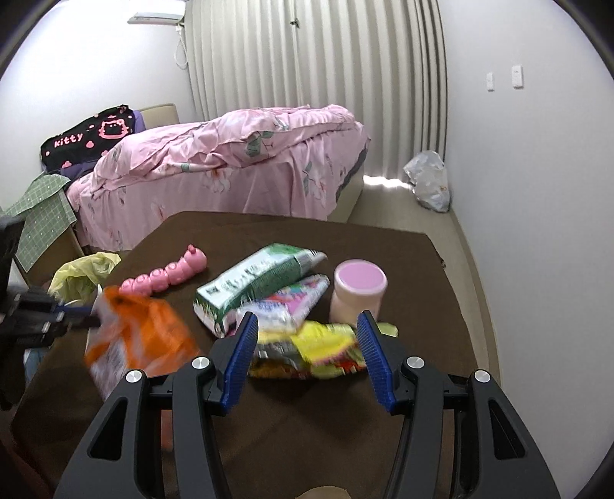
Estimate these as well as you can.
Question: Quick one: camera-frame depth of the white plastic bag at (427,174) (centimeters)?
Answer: 147.8 centimeters.

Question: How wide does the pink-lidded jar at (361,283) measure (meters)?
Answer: 0.046 meters.

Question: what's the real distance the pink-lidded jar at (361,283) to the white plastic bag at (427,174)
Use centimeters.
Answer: 163.0 centimeters.

